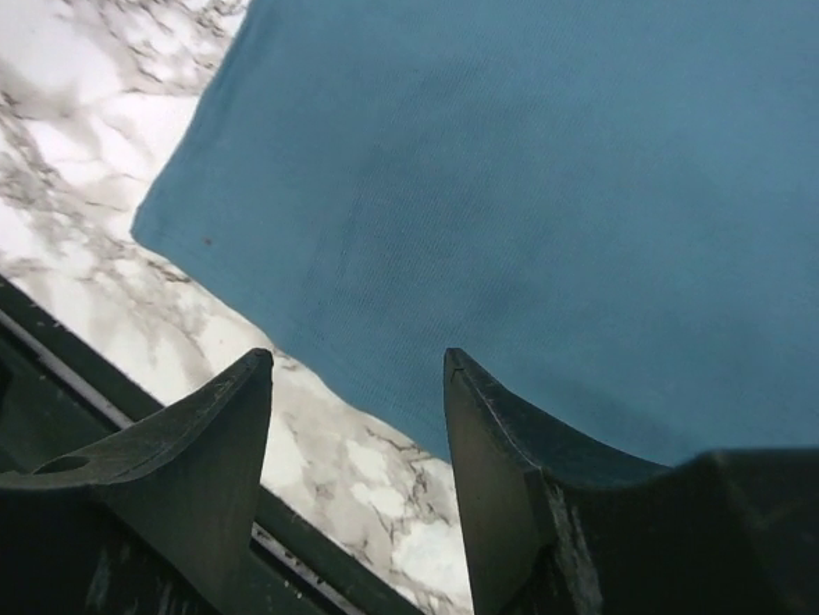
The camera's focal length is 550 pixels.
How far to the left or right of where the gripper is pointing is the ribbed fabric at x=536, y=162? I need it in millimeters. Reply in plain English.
It's 70 mm right.
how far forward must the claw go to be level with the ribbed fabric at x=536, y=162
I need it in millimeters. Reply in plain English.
Looks like 99 mm.
